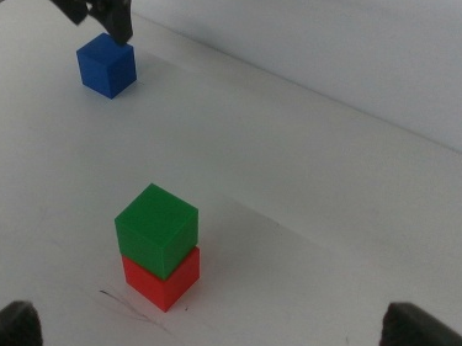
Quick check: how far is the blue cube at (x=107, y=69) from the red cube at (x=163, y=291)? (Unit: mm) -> The 3D distance between the blue cube at (x=107, y=69) and the red cube at (x=163, y=291) comes to 299 mm.
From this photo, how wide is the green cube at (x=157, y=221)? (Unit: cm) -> A grasp on the green cube at (x=157, y=221) requires a jaw opening of about 6.8 cm.
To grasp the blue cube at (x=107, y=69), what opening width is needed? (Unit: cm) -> The blue cube at (x=107, y=69) has a width of 7.8 cm.
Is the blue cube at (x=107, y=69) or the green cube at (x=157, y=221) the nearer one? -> Comparing the blue cube at (x=107, y=69) and the green cube at (x=157, y=221), the smaller distance from the camera belongs to the green cube.
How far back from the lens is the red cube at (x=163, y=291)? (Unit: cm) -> The z-distance from the camera to the red cube at (x=163, y=291) is 48.6 cm.
